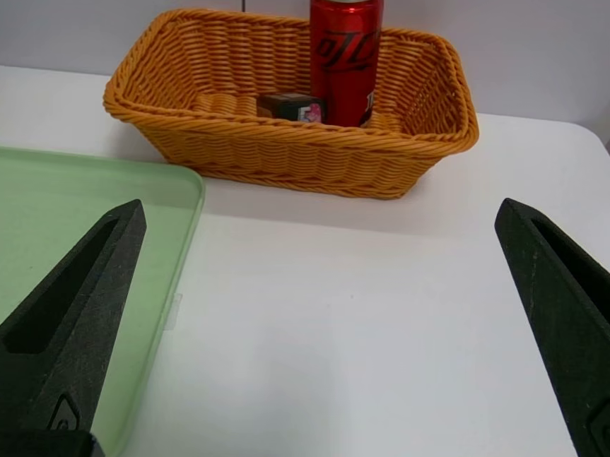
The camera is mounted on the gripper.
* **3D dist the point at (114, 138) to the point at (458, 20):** 14.3 in
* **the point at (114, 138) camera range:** 17.9 in
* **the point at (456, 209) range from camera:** 16.8 in
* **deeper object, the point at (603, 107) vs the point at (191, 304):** The point at (603, 107)
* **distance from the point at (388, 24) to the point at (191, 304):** 13.6 in
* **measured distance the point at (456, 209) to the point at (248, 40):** 10.6 in
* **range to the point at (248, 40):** 18.7 in
